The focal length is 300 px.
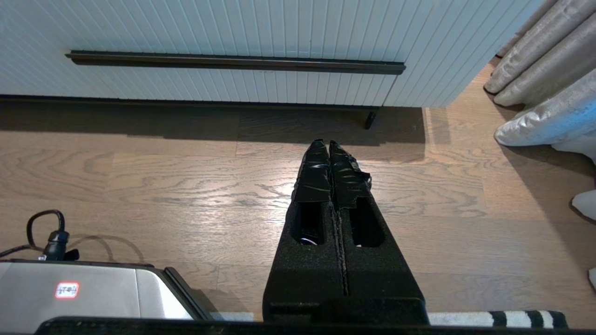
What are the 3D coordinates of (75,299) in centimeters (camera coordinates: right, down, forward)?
(-31.1, 18.1, 40.9)

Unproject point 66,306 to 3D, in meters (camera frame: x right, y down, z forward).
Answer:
(-0.321, 0.189, 0.406)

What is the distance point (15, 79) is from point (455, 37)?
0.841 meters

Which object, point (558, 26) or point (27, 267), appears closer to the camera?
point (27, 267)

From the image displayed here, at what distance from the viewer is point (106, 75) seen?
58.9 centimetres

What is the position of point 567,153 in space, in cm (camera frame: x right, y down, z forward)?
(68.3, -4.0, 75.7)

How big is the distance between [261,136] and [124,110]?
379 millimetres

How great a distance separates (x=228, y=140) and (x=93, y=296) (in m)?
0.448

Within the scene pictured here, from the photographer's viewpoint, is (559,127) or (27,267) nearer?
(27,267)

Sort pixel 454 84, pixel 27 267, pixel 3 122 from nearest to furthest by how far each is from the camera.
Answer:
1. pixel 27 267
2. pixel 454 84
3. pixel 3 122

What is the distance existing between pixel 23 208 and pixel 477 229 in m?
1.069

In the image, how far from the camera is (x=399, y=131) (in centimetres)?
77.4

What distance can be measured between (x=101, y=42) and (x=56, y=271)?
370mm

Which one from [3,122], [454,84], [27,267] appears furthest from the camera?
[3,122]

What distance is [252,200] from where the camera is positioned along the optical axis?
71.4 cm

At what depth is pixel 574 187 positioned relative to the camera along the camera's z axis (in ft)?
2.376

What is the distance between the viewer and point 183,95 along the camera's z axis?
2.143 ft

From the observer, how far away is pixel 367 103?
0.660 meters

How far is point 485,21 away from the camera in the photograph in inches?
17.19

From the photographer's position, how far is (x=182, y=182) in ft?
2.396

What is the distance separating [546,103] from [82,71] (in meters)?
0.963

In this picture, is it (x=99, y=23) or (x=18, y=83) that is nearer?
(x=99, y=23)

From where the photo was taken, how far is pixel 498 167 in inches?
29.15
